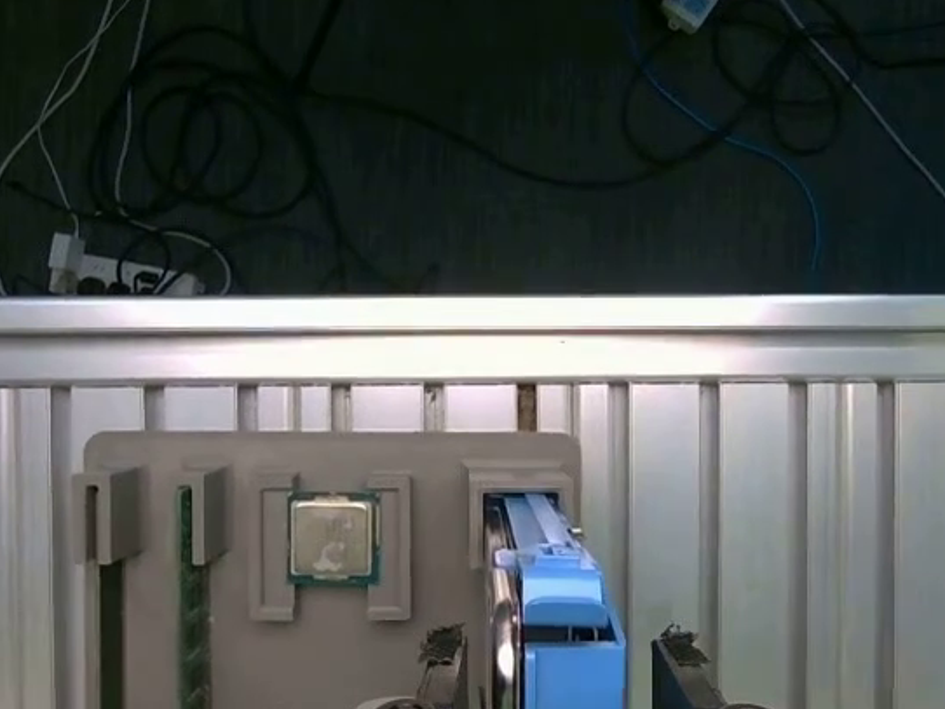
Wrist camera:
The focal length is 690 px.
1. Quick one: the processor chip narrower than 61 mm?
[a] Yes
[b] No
a
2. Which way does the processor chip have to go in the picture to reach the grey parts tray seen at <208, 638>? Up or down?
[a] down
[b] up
a
